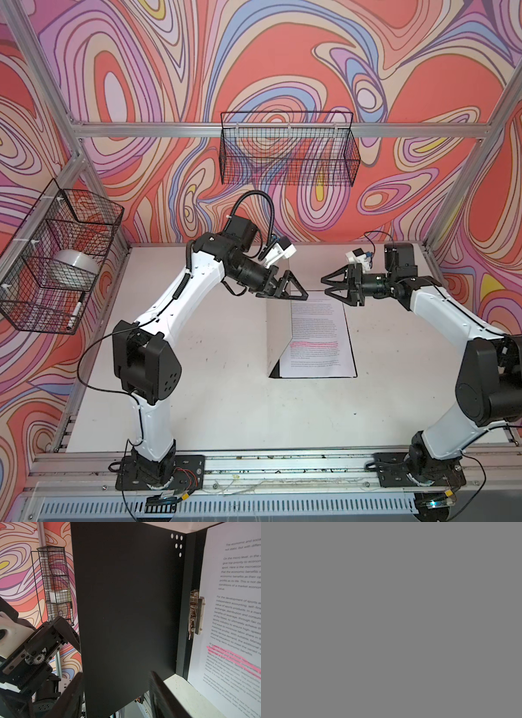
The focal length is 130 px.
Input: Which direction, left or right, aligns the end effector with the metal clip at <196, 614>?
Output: right
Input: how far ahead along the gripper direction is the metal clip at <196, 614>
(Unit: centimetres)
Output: 16.3
